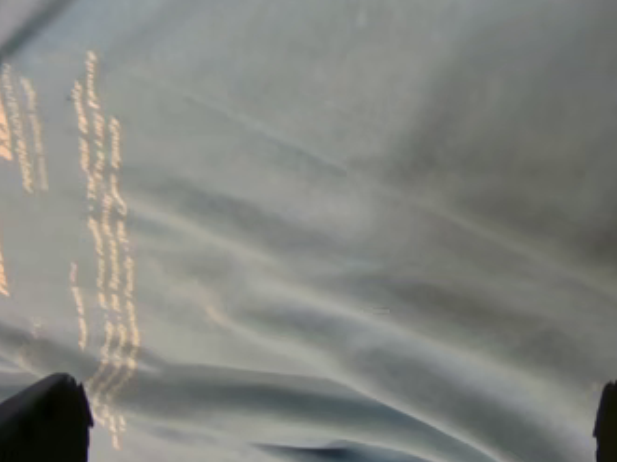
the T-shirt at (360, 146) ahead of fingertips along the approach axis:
10 centimeters
